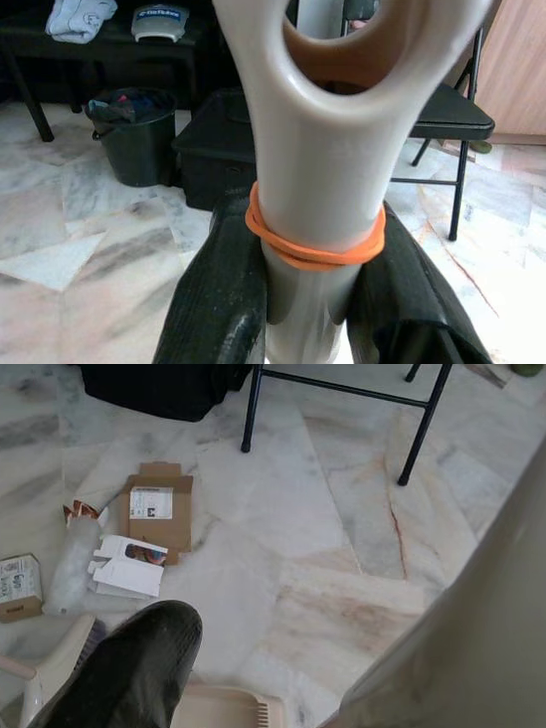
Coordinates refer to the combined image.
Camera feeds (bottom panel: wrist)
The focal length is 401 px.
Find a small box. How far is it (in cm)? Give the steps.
Location: (15, 586)
Opposite edges: (13, 557), (17, 621)
Size in pixels = sqrt((17 - 13)^2 + (621 - 557)^2) = 64 px
True size ≈ 13.1 cm
Depth = focal length * true size / size in pixels = 401 * 13.1 / 64 = 82.1 cm
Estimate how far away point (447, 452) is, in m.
0.989
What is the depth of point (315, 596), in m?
0.832
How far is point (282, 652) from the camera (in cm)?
78.3
